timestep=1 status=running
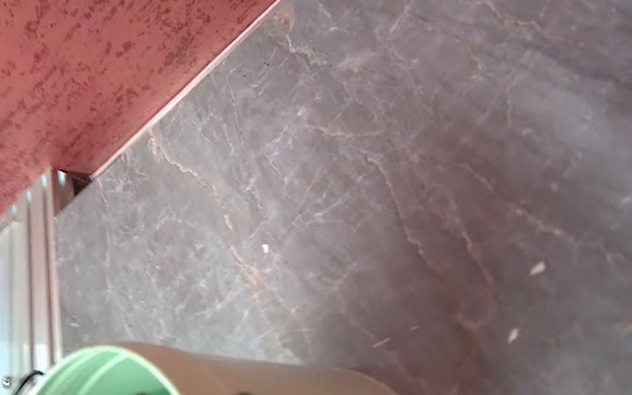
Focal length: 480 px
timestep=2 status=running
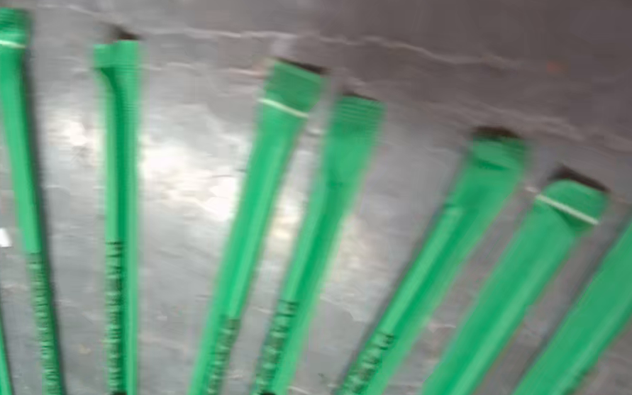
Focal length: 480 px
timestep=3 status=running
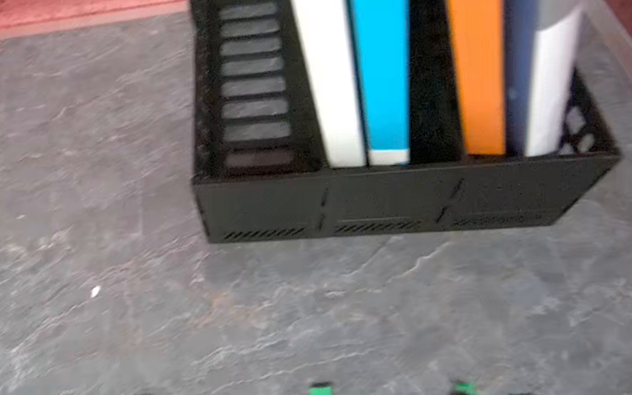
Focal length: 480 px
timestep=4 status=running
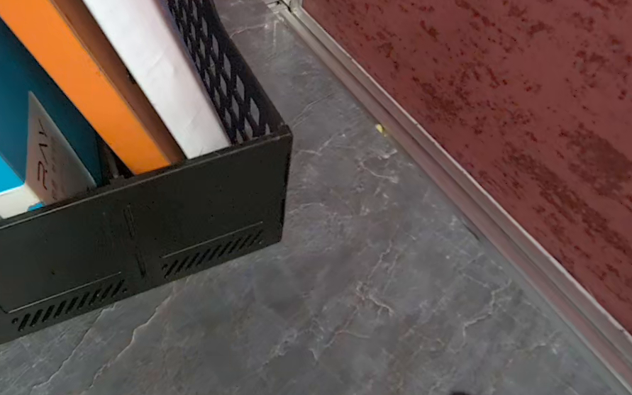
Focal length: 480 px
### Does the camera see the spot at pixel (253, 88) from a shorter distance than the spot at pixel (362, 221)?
Yes

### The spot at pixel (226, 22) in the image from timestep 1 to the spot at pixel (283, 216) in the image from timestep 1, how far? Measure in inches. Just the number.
8.3

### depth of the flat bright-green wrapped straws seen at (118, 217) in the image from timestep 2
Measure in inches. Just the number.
6.2

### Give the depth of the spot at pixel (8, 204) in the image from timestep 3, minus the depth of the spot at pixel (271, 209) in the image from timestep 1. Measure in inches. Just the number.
2.1

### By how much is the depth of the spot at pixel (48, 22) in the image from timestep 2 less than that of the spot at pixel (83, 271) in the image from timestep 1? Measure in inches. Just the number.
10.4

